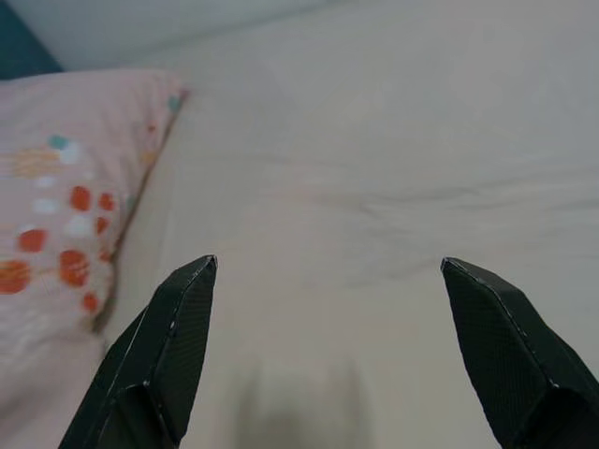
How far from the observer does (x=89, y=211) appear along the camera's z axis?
496mm

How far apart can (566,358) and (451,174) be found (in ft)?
1.453

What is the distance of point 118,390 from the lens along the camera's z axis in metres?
0.064

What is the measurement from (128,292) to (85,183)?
16.1 cm

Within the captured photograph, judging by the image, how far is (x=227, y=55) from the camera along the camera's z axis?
0.856 m

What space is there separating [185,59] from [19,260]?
2.130 ft

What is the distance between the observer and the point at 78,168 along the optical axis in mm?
514

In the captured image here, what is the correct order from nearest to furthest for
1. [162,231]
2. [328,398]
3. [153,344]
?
[153,344] → [328,398] → [162,231]

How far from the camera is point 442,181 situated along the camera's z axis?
0.479 metres

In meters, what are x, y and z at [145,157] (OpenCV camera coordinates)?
(-0.265, -0.106, 0.650)

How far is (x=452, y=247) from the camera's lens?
417 millimetres

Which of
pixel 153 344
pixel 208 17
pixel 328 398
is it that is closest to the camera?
pixel 153 344

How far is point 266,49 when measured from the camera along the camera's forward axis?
0.836 metres

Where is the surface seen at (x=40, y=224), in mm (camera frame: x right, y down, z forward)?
(-299, 6, 436)

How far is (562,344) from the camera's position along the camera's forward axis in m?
0.074

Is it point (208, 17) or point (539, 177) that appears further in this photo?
point (208, 17)

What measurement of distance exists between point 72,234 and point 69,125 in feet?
0.630

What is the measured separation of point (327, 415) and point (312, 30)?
0.785m

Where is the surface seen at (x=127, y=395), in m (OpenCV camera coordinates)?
(-0.029, 0.030, 0.064)

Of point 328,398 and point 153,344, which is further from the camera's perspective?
point 328,398

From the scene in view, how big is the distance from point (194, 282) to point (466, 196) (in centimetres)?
43.0

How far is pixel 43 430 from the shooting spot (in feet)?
1.103
